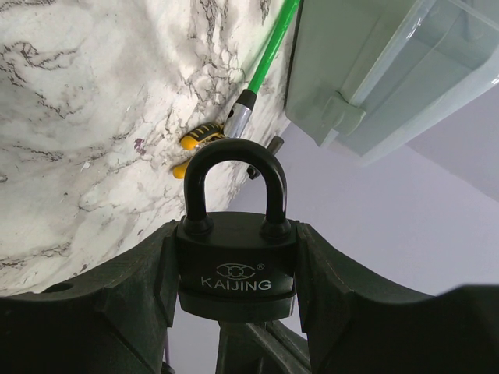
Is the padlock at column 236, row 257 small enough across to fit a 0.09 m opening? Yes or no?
Yes
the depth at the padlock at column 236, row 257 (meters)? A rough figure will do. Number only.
0.13
